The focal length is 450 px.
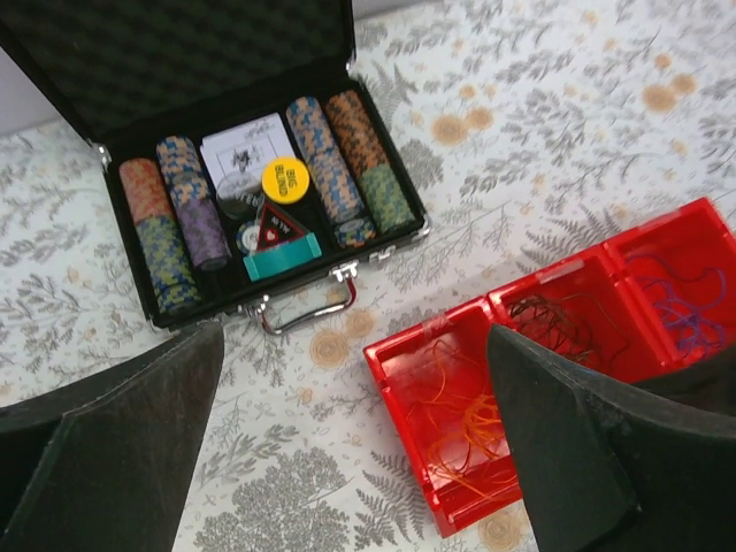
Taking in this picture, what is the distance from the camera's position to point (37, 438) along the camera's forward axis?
64 mm

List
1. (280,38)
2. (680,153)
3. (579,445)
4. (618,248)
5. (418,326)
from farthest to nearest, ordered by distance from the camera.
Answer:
(680,153) > (280,38) > (618,248) > (418,326) > (579,445)

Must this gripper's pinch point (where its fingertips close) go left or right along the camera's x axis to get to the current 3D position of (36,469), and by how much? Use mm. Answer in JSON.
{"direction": "left", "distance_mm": 45}

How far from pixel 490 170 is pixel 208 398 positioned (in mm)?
455

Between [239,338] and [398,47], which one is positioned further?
[398,47]

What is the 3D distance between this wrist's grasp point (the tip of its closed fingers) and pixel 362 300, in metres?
0.327

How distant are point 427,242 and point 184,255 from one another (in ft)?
0.829

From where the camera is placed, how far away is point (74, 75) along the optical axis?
406 mm

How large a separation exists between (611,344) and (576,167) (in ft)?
0.683

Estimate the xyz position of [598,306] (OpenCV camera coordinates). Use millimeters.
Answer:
(233, 26, 436)

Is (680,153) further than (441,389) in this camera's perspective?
Yes

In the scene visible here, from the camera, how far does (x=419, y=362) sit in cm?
45.8

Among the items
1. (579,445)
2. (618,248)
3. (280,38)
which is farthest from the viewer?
(280,38)

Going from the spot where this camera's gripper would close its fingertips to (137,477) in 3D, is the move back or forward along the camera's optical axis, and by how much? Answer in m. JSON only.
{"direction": "back", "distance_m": 0.056}

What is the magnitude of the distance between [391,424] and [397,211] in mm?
212

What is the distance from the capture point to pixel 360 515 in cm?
42.6

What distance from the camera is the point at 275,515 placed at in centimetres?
42.5

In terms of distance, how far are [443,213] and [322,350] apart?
0.655 feet

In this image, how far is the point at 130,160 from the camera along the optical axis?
46.5 centimetres

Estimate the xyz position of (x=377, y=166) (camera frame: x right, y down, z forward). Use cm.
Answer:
(1.9, -11.7, 46.3)

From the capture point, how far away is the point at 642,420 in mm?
72

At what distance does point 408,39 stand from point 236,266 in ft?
1.160

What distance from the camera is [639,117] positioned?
1.753 ft

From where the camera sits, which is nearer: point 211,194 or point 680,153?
point 211,194

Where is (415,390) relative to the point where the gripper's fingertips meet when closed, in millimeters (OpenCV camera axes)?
(58, 92, 302)

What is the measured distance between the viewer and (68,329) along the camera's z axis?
46.6cm

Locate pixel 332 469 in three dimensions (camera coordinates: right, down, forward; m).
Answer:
(-0.025, 0.184, 0.436)
